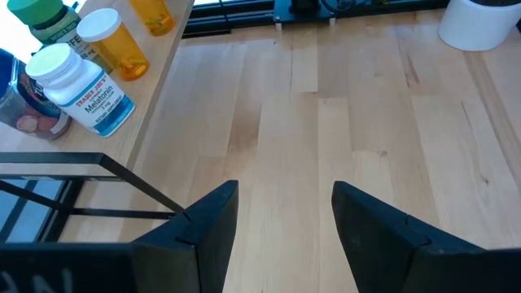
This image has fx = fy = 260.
> Measuring each object's horizontal distance from the right edge of the image, which is closer, the white cap located at (57, 58) or the orange bottle located at (158, 21)?
A) the white cap B) the orange bottle
B
> If the two objects were actually the same size, which would look smaller in the image, the orange bottle located at (158, 21) or the white cap located at (57, 58)?
A) the white cap B) the orange bottle
B
> To shrink the gap between the white cap located at (57, 58) and the orange bottle located at (158, 21), which way in the picture should the white cap located at (57, 58) be slid, right or left?
A) right B) left
A
